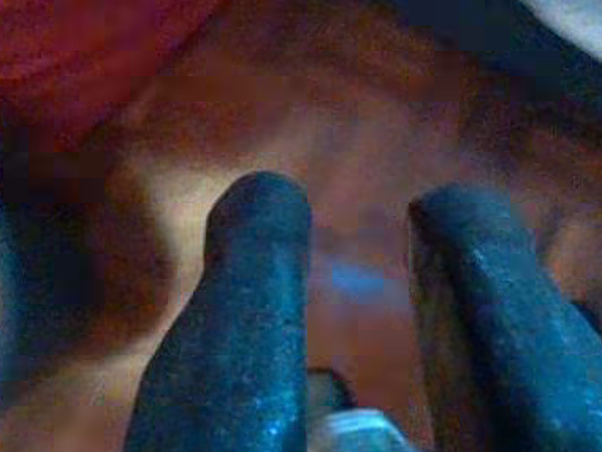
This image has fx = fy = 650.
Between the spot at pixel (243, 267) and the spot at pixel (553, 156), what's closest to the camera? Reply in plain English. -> Out of the spot at pixel (243, 267) and the spot at pixel (553, 156), closest to the camera is the spot at pixel (243, 267).
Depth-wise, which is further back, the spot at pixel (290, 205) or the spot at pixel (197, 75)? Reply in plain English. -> From the camera's viewpoint, the farther of the spot at pixel (290, 205) and the spot at pixel (197, 75) is the spot at pixel (197, 75).
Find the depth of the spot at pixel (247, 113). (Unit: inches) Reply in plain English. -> Seen from the camera, the spot at pixel (247, 113) lies at a depth of 25.4 inches.
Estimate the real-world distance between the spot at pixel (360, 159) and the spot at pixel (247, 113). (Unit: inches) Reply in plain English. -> In the real scene, the spot at pixel (360, 159) and the spot at pixel (247, 113) are separated by 4.9 inches, point to point.
